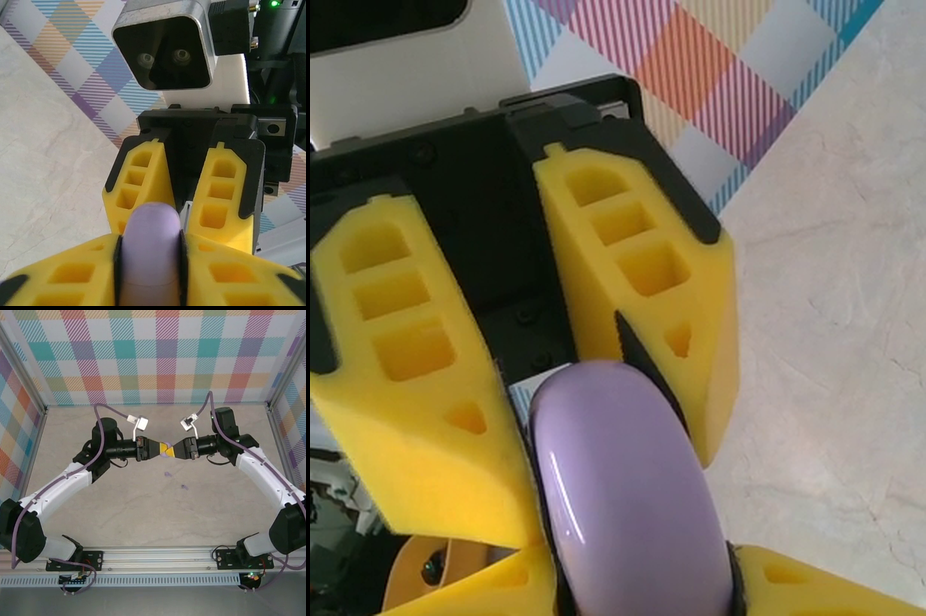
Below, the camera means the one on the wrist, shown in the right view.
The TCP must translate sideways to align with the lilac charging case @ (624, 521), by 0.3 centimeters to the left.
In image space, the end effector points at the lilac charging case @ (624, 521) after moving up.
